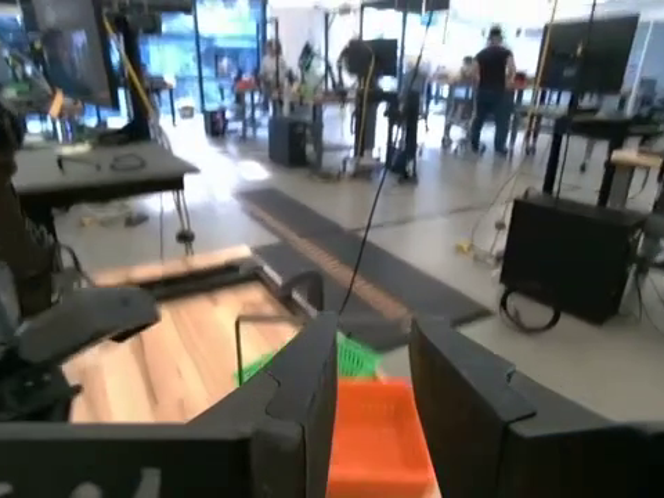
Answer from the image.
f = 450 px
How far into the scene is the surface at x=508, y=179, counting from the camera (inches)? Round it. 183
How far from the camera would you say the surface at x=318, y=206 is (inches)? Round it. 162
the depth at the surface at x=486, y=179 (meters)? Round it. 4.83
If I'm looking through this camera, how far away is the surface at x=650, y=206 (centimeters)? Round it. 271
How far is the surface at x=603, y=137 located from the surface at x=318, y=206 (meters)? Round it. 2.27
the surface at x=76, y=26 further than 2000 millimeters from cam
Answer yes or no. no
